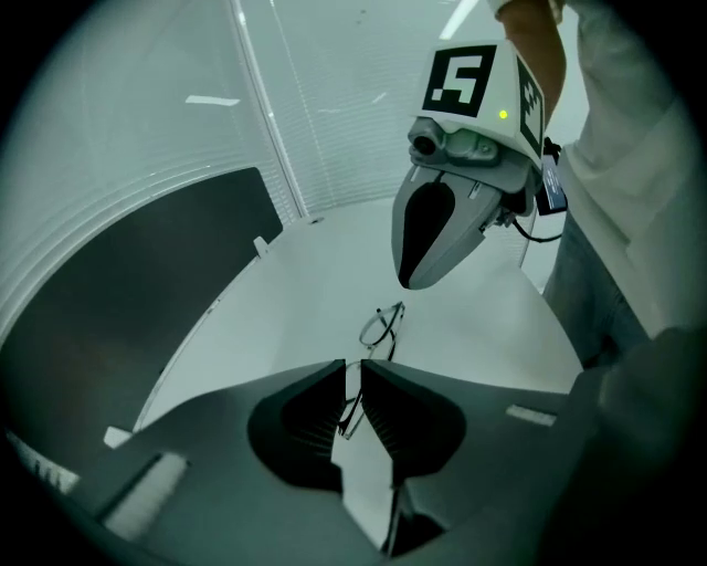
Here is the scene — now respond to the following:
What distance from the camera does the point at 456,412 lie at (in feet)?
0.132

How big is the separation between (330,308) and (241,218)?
1.264ft

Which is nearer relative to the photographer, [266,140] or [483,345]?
[483,345]

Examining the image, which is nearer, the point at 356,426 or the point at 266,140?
the point at 356,426

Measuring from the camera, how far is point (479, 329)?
16.5 centimetres

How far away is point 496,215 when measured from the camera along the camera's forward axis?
0.295 feet

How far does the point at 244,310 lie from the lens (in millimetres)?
289

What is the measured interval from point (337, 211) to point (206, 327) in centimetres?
61.3

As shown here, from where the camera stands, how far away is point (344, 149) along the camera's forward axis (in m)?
0.578

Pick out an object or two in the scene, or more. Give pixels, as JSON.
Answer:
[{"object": "glasses", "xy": [380, 326]}]

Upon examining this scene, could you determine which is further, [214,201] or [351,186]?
[351,186]

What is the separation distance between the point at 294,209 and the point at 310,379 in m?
0.811

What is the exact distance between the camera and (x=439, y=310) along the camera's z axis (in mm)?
202

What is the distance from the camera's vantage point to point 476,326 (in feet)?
0.555

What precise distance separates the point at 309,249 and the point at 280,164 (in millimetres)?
501

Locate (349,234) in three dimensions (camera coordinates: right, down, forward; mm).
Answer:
(-12, -126, 450)

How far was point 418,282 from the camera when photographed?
135 mm

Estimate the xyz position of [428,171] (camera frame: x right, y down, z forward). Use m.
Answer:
(0.065, -0.095, 0.123)
